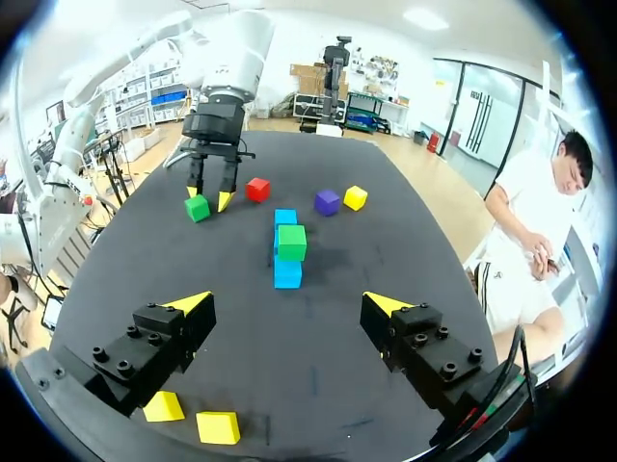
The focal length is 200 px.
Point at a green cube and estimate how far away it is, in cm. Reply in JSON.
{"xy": [292, 236], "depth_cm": 22.1}
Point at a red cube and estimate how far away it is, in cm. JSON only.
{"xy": [257, 188], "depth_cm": 34.1}
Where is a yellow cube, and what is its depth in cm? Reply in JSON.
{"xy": [357, 196], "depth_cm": 35.2}
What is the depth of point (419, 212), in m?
0.39
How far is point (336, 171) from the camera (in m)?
0.48
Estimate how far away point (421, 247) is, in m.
0.31
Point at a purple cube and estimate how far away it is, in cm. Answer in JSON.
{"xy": [326, 199], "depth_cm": 33.2}
